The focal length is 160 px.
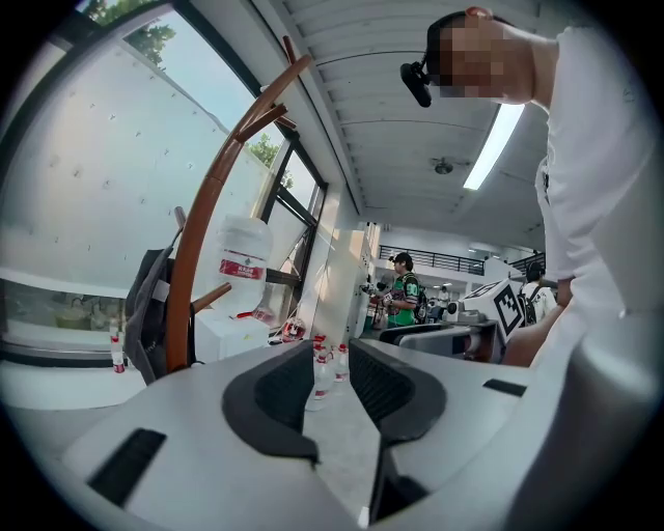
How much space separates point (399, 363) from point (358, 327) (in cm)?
275.3

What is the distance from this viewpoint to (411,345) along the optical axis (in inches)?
5.36

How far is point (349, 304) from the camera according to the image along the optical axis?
1.820m

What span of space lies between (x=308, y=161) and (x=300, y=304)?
188.7 centimetres

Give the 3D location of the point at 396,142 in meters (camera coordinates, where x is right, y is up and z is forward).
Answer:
(0.776, 1.483, 1.540)

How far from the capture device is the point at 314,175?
2020 millimetres

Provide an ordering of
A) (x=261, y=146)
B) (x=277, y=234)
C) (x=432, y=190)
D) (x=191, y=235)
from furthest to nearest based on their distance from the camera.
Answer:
(x=432, y=190)
(x=277, y=234)
(x=261, y=146)
(x=191, y=235)

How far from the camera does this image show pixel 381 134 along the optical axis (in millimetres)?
1489

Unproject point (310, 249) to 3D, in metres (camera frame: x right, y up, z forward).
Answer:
(-0.304, 0.213, 2.148)

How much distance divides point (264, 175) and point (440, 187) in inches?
97.94

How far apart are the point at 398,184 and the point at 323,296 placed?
7.018 ft

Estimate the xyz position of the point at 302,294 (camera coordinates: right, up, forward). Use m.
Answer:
(-0.406, -0.394, 2.063)

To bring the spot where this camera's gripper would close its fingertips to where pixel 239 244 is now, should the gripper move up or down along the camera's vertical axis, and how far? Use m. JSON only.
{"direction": "up", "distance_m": 0.140}

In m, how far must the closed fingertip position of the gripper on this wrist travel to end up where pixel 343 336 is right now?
1.850

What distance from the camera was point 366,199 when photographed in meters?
2.987

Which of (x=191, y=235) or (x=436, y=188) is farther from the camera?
(x=436, y=188)

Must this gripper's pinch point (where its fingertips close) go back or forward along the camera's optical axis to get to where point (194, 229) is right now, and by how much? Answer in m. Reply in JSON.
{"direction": "forward", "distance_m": 0.063}

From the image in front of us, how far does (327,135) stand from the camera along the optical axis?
1.477 meters

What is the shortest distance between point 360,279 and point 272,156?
178.5 cm

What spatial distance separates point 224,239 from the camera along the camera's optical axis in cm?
59.1

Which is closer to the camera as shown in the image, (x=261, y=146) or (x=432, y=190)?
(x=261, y=146)

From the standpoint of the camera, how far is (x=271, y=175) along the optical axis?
132.4 cm

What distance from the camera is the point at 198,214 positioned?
0.175m

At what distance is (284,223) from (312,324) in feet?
4.220

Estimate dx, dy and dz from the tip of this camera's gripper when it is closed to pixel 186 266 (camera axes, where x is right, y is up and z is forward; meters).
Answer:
(-0.208, 0.052, 0.059)

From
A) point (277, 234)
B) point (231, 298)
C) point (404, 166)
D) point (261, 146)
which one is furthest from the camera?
point (404, 166)
